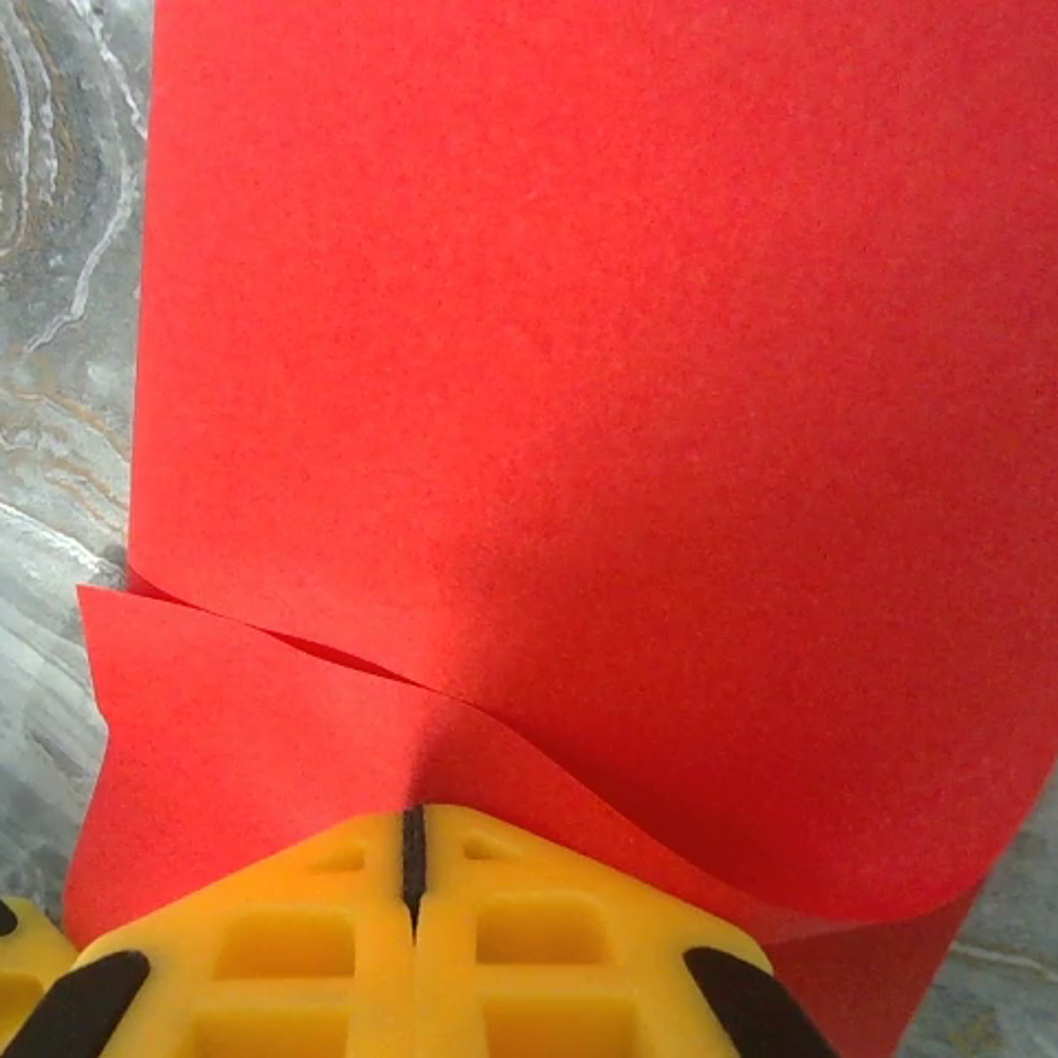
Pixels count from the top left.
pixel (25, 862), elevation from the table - 0.000 meters
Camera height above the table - 0.071 meters
